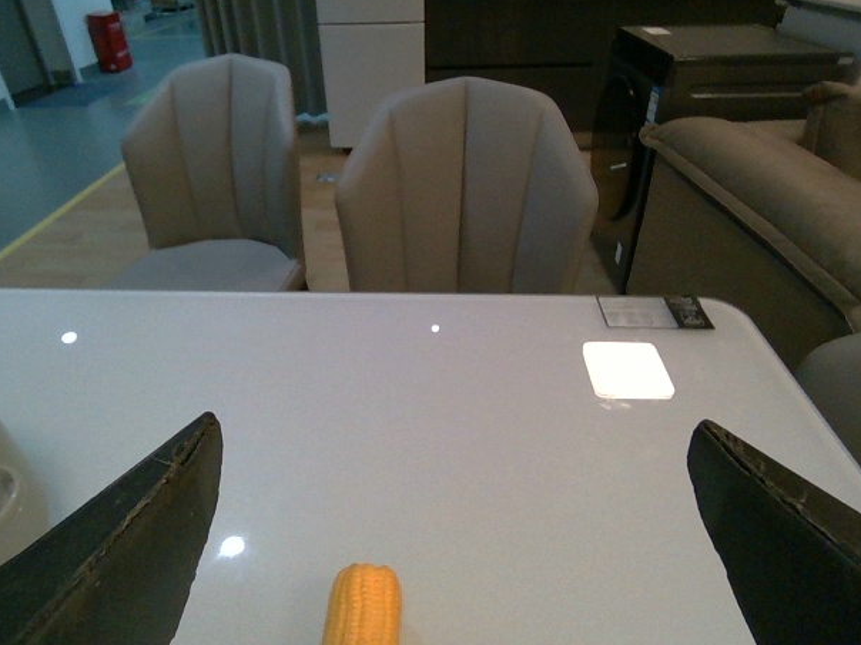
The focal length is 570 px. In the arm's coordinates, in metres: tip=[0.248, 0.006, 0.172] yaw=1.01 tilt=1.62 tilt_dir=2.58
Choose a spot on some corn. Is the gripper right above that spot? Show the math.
Corn: pixel (362, 607)
Going straight down, the gripper lands: below the image
Error right in the image ≈ -0.044 m
Error up in the image ≈ 0.152 m
Image right, in the arm's axes = (cos(yaw), sin(yaw)) = (cos(1.01), sin(1.01)) = (0.532, 0.847)
Image up, in the arm's axes = (-sin(yaw), cos(yaw)) = (-0.847, 0.532)
Move = error right × image right + error up × image up = -0.044 × (0.532, 0.847) + 0.152 × (-0.847, 0.532) = (-0.152, 0.044) m
Target = tip + move = (0.248, 0.006) + (-0.152, 0.044) = (0.096, 0.050) m
Distance to move = √((-0.152)² + 0.044²) = 0.158 m
Lined up (within 0.02 m)? 0.158 ≥ 0.02, so no
